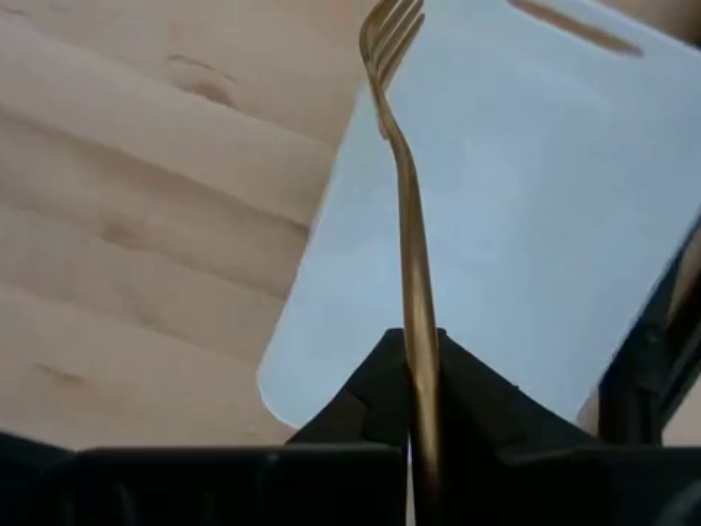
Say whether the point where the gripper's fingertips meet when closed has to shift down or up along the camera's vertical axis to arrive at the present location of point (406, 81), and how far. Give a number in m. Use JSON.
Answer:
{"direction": "up", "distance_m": 0.109}

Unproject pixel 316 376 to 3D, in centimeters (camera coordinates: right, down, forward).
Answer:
(-1.5, 5.1, 21.5)

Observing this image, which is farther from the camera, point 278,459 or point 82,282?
point 82,282

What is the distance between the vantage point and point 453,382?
0.078 m

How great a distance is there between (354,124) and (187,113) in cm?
10.0

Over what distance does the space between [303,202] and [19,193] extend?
152 mm

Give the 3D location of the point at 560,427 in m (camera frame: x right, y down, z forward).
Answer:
(0.028, 0.022, 0.062)

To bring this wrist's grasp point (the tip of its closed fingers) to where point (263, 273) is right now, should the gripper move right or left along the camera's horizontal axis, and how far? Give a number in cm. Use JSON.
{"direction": "left", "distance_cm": 6.5}

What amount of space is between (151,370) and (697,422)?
1.141 feet

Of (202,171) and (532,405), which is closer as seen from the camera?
(532,405)

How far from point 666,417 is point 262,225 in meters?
0.268

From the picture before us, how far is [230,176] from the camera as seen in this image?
0.256 m

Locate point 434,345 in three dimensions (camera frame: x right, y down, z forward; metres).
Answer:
(0.016, 0.016, 0.091)

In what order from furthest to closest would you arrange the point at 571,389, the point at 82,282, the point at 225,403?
the point at 225,403 > the point at 82,282 > the point at 571,389

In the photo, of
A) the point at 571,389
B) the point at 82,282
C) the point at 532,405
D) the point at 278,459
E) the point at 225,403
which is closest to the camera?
the point at 278,459

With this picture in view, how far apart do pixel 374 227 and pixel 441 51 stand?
0.095 metres

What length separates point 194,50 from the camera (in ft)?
0.778

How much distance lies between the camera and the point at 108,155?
0.834 ft

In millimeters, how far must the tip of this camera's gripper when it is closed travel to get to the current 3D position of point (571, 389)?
134

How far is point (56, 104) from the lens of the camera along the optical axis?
0.247 m

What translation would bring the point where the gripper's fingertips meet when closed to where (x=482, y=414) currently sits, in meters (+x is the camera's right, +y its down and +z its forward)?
(0.002, 0.002, -0.042)

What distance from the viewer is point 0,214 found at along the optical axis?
0.266m

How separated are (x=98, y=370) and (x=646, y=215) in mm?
307

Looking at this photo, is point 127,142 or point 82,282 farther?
point 82,282

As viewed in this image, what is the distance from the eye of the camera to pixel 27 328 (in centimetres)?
28.7

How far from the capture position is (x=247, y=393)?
0.975 ft

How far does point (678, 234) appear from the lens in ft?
0.589
